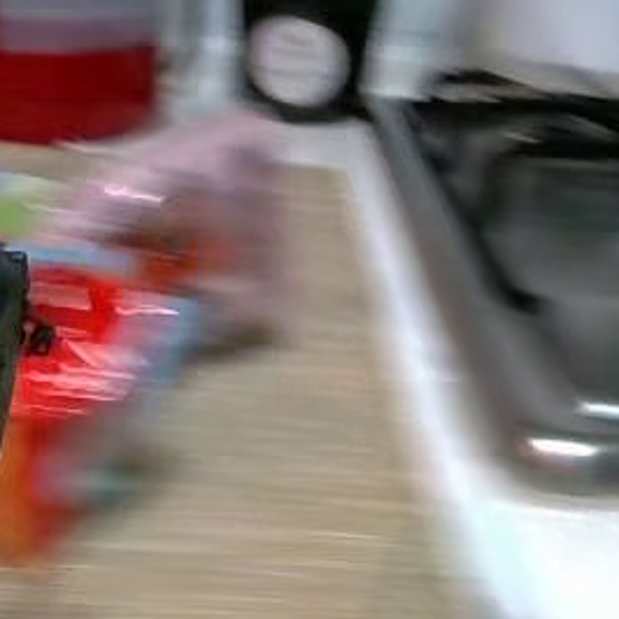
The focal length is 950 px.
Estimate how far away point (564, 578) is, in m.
0.184
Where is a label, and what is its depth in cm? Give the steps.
Pixel: (296, 57)
Endpoints: (251, 51), (348, 75)
Apparent size = sqrt((348 - 251)^2 + (75 - 51)^2) = 100 px
True size ≈ 6.2 cm
Distance = focal length * true size / apparent size = 950 * 6.2 / 100 = 58.9 cm
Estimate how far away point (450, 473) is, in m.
0.216
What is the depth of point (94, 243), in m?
0.210
